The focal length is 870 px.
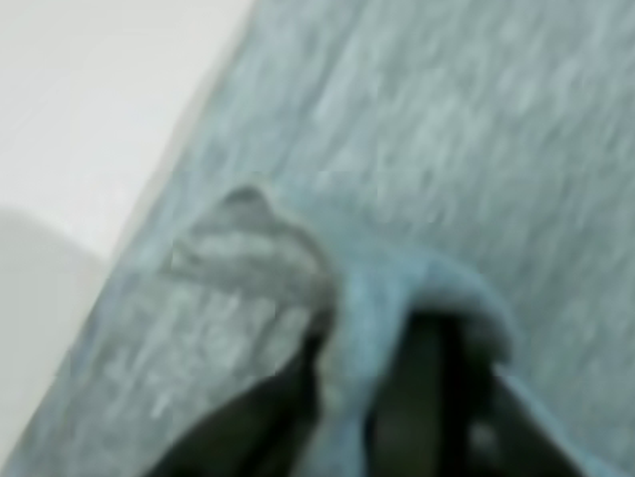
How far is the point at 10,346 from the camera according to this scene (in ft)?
0.523

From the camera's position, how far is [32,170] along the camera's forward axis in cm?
16.1

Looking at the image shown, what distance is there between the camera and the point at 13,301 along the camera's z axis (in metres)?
0.159

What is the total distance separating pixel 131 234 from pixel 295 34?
4.7 centimetres

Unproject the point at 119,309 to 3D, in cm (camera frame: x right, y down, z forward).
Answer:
(-3.4, 1.3, 15.3)

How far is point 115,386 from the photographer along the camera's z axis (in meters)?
0.151

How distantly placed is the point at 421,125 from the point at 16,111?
73 millimetres

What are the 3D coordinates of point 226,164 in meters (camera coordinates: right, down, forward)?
(-0.016, -0.013, 0.160)

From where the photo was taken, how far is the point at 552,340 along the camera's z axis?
0.187 m

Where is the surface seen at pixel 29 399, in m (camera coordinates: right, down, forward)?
(-0.052, 0.030, 0.161)

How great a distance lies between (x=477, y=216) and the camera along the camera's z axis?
0.177 m

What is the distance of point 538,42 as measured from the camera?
7.14 inches

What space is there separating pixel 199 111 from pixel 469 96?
53mm

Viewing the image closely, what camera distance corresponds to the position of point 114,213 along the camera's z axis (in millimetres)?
167

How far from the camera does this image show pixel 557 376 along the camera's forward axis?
0.620 feet
